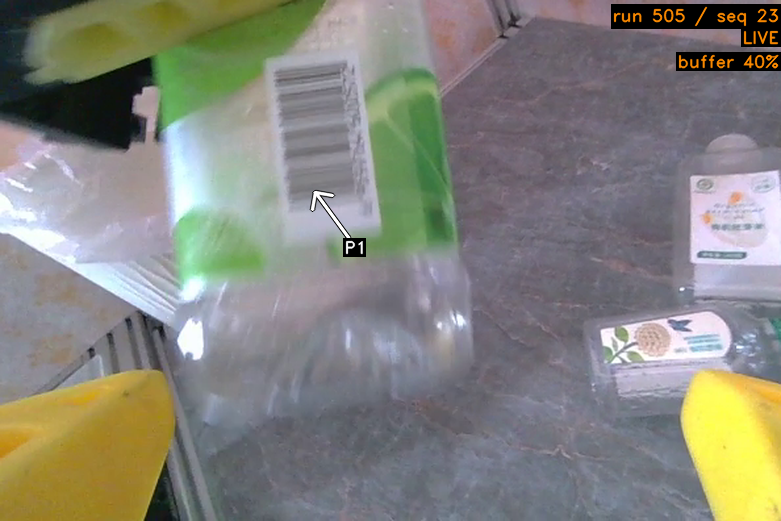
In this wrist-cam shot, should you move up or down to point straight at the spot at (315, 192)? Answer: Up, in the camera frame.
